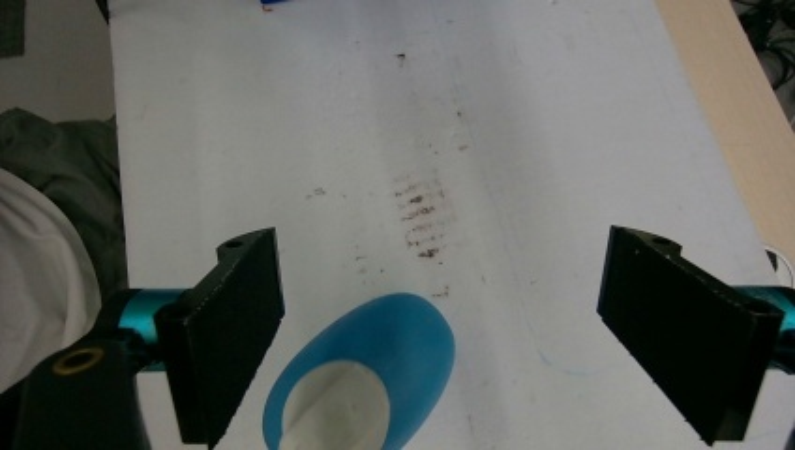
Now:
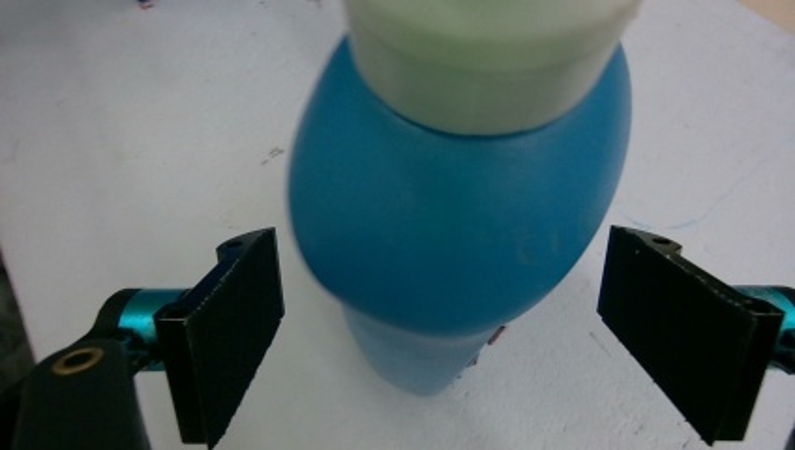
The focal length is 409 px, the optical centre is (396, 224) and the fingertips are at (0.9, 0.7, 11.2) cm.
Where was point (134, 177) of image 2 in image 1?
[217, 169]
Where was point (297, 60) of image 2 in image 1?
[363, 113]
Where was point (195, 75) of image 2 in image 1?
[284, 96]
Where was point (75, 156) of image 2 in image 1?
[181, 134]
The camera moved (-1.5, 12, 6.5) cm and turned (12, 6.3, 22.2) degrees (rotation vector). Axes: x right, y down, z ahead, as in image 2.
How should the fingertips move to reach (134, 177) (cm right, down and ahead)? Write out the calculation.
Same point in image 1: (217, 169)
Lens distortion: small
With the camera's turn undone = (217, 169) rotated by (-12, -6.3, -22.2) degrees = (168, 338)
Parallax in y = 338 - 177 = 161 px
Pixels from centre = 338 - 224 = 114 px
Depth = (focal length · move down - pixels from centre · move ahead) / parallax = (409 · 12 - 114 · 6.5) / 161 = (4908 - 741) / 161 = 4167 / 161 = 25.9 cm
Right of the camera ≈ -16.8 cm
Down from the camera ≈ -3.0 cm
Offset = (right, down, depth) - fingertips = (-16.8, -3.0, 25.9) - (0.9, 0.7, 11.2) = (-17.7, -3.7, 14.7) cm
Between the fingers? no
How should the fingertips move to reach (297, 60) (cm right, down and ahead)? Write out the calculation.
Same point in image 1: (363, 113)
Lens distortion: small
With the camera's turn undone = (363, 113) rotated by (-12, -6.3, -22.2) degrees = (297, 227)
Parallax in y = 227 - 60 = 167 px
Pixels from centre = 227 - 224 = 3 px
Depth = (focal length · move down - pixels from centre · move ahead) / parallax = (409 · 12 - 3 · 6.5) / 167 = (4908 - 19.5) / 167 = 4888.5 / 167 = 29.3 cm
Right of the camera = (x - centre x) · depth / focal length = (297 - 396) · 29.3 / 409 = -7.1 cm
Down from the camera = (y - centre y) · depth / focal length = (60 - 224) · 29.3 / 409 = -11.7 cm
Offset = (right, down, depth) - fingertips = (-7.1, -11.7, 29.3) - (0.9, 0.7, 11.2) = (-8.0, -12.4, 18.1) cm
Between the fingers? no
